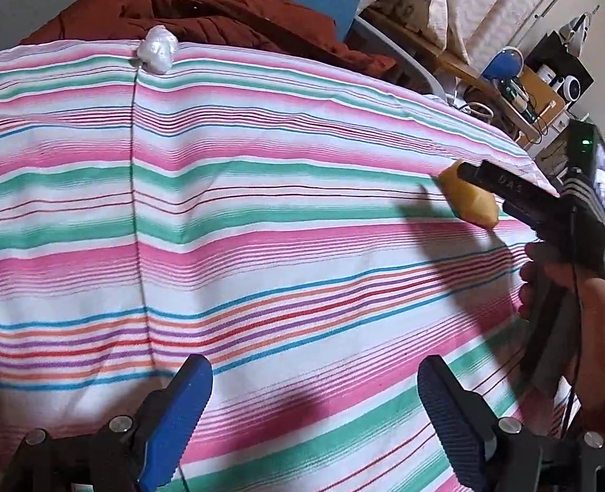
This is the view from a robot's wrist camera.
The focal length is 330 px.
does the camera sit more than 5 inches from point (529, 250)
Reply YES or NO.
YES
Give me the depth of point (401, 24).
107.5 centimetres
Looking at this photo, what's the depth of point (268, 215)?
20.5 centimetres
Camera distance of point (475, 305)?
23.5 centimetres
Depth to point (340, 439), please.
13.6 centimetres
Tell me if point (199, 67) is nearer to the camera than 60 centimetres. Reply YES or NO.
YES
